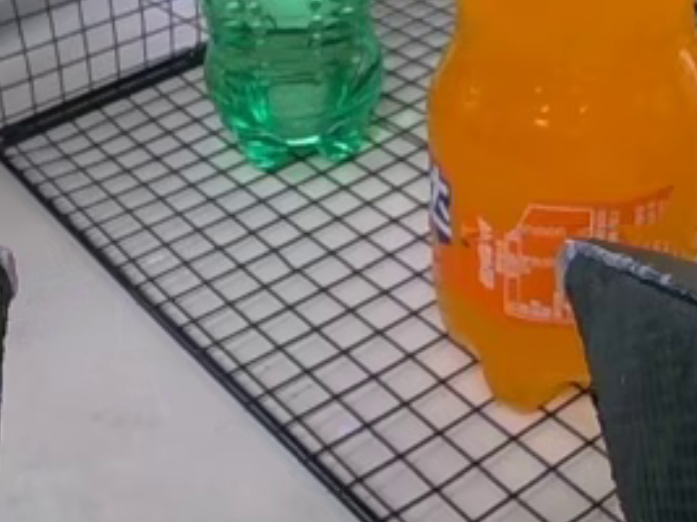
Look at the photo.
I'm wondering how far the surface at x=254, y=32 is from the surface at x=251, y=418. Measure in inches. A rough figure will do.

5 in

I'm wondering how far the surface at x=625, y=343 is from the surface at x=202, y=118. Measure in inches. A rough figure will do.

13 in

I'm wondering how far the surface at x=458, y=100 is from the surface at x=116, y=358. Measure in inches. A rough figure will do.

5 in

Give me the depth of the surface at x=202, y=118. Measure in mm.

403 mm

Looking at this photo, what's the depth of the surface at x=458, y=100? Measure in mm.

236 mm

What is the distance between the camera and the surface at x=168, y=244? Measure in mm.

333 mm

